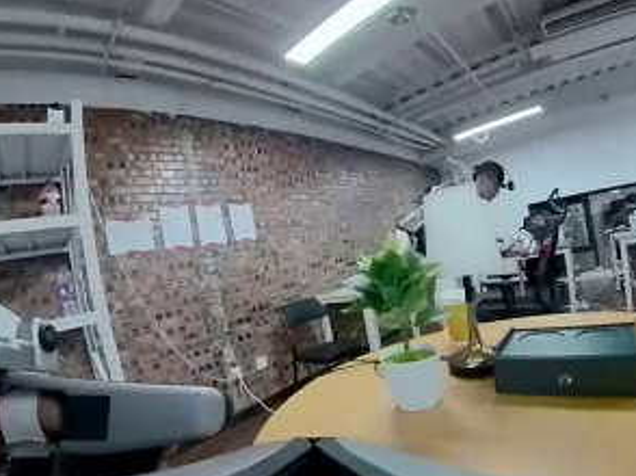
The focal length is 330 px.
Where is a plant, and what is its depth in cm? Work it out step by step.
Position in the image: (396, 282)
Endpoints: (353, 300), (433, 300)
Size in the image = 433 - 353 = 80 px
Physical size ≈ 13.8 cm
Distance from the camera = focal length * physical size / size in the image = 330 * 13.8 / 80 = 56.9 cm
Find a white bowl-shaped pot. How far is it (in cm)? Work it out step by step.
Position in the image: (416, 381)
Endpoints: (386, 378), (442, 378)
Size in the image = 442 - 386 = 56 px
Physical size ≈ 9.8 cm
Distance from the camera = focal length * physical size / size in the image = 330 * 9.8 / 56 = 57.8 cm
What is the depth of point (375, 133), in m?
4.02
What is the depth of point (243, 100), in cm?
269.5
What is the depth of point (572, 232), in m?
4.46
